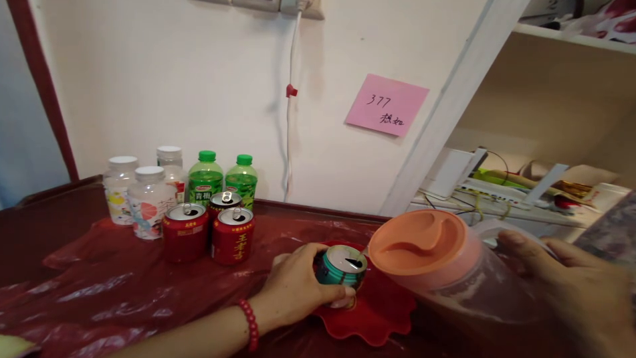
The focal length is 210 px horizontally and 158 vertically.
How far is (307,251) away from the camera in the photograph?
1.021 ft

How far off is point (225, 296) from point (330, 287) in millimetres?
158

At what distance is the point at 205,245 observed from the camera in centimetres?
36.5

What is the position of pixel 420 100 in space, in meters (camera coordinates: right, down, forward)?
(0.220, -0.227, 0.449)

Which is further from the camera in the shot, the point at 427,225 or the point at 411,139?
the point at 411,139

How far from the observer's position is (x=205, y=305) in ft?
1.00

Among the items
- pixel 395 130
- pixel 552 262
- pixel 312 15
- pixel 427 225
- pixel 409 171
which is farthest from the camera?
pixel 409 171

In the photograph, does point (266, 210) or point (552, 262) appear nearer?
point (552, 262)

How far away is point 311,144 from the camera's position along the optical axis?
1.629ft

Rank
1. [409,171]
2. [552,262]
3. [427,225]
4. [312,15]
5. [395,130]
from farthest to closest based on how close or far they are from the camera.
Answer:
[409,171], [395,130], [312,15], [427,225], [552,262]

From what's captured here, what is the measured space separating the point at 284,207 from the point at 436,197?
0.43m

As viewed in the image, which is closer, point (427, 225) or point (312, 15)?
point (427, 225)

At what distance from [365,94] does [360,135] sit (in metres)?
0.12

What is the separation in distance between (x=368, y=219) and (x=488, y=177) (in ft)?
1.88

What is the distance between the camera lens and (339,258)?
0.32 meters

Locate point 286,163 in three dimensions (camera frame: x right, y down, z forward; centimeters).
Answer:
(-8.2, -5.5, 52.1)

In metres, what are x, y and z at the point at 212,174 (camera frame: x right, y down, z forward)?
(-0.236, -0.016, 0.454)

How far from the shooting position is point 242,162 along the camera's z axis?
1.355 ft

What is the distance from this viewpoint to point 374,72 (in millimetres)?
413

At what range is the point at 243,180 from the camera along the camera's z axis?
475 mm

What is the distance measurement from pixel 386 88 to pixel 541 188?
0.61m

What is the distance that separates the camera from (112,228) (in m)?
0.40

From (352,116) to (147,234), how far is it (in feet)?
1.67
